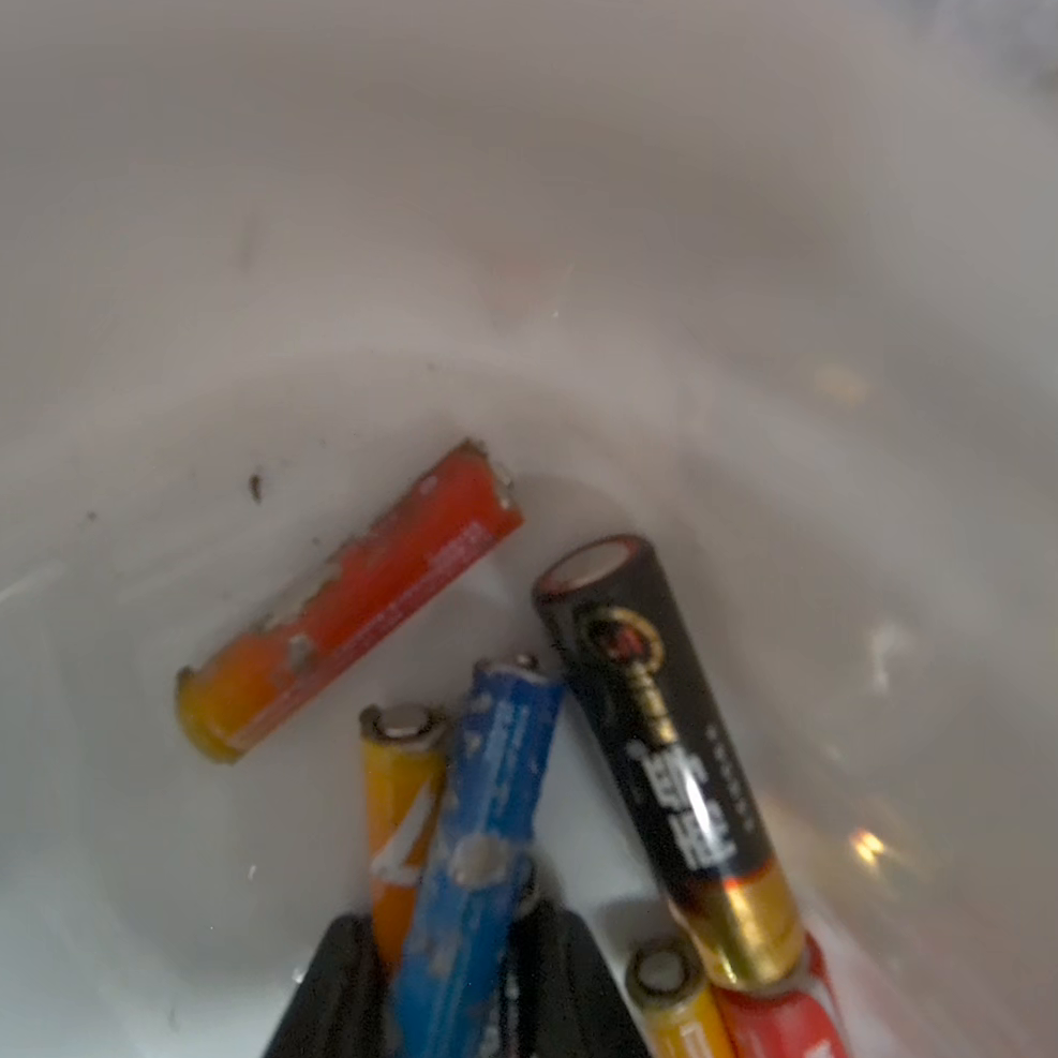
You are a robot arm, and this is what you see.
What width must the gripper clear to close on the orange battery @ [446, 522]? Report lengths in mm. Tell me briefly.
Edge to edge, the orange battery @ [446, 522] spans 10 mm.
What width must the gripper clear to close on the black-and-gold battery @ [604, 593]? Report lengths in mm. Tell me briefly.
Edge to edge, the black-and-gold battery @ [604, 593] spans 13 mm.
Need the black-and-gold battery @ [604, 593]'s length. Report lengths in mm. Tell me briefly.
At its longest, the black-and-gold battery @ [604, 593] measures roughly 51 mm.
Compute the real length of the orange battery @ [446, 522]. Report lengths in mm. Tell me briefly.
At its longest, the orange battery @ [446, 522] measures roughly 48 mm.
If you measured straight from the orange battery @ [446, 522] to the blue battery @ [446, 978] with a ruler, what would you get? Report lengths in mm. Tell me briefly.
The distance of the orange battery @ [446, 522] from the blue battery @ [446, 978] is about 46 mm.
